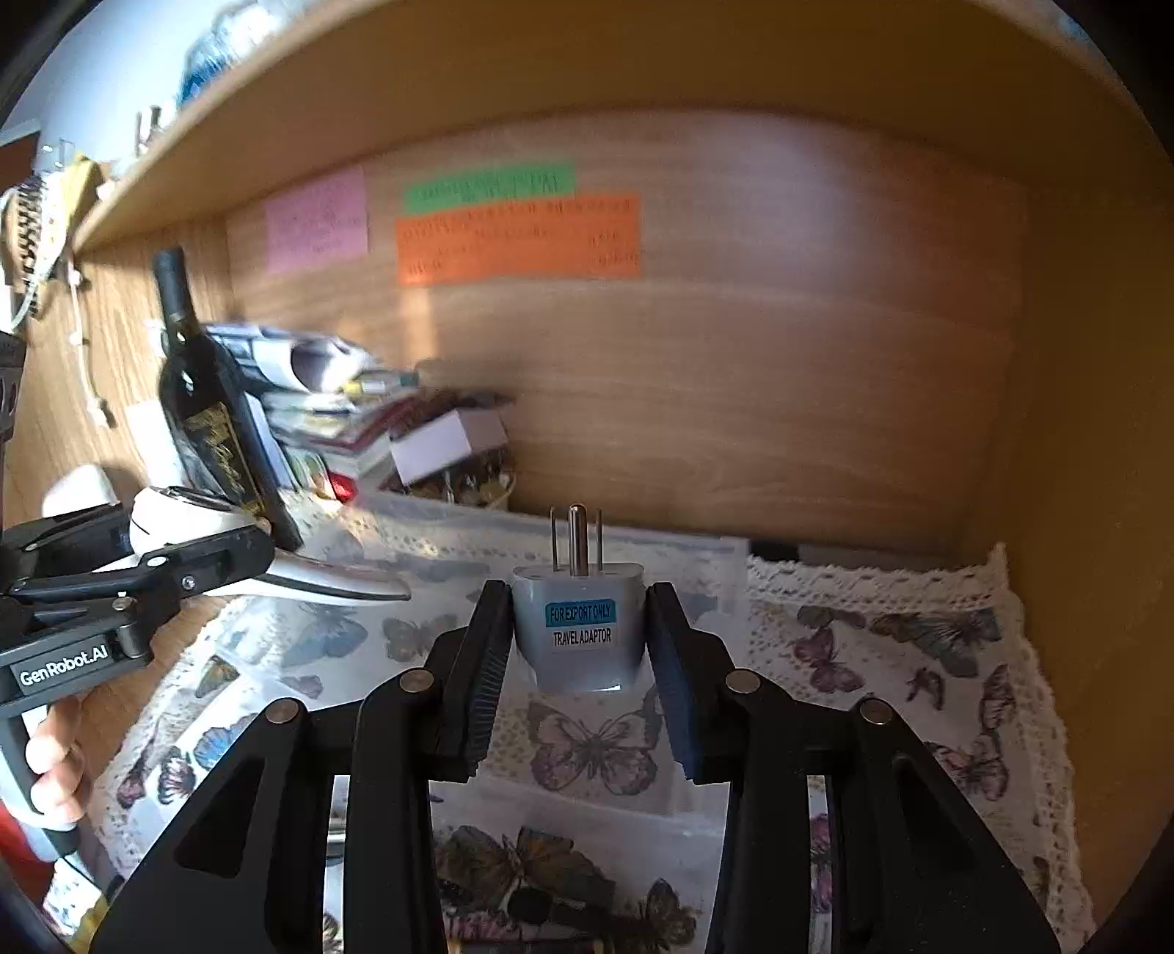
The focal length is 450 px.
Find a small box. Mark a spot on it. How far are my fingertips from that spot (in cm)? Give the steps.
Where the fingertips would meet: at (580, 611), depth ≈ 12.9 cm
Small box: at (467, 432), depth ≈ 32.2 cm
Forward = object depth - fingertip depth = 32.2 - 12.9 = 19.3 cm
Right of the fingertips ≈ -8.1 cm
Down from the fingertips ≈ -7.6 cm
Total distance = √(forward² + right² + down²) = √(19.3² + (-8.1)² + (-7.6)²) = 22.3 cm
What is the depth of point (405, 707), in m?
0.068
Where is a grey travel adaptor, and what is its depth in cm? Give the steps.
Position in the image: (577, 614)
Opposite edges: (513, 601), (643, 594)
Size in the image = √((643 - 513)² + (601 - 594)²) = 130 px
Actual size ≈ 3.0 cm
Distance = focal length × actual size / size in the image = 450 × 3.0 / 130 = 10.4 cm
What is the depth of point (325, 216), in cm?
31.8
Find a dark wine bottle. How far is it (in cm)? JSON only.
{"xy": [202, 389], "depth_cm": 23.3}
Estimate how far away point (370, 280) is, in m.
0.346
